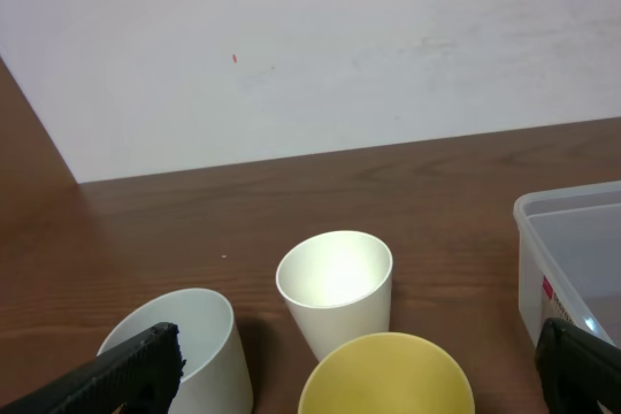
the cup at (334,271) lateral offset from jaws (cm; use signs: + is right): -1.3
the container at (618,237) lateral offset from jaws (cm; positive means right): 19.5
end effector to the container at (618,237) axial (cm): 16.3
the cup at (334,271) camera range (cm): 29.4
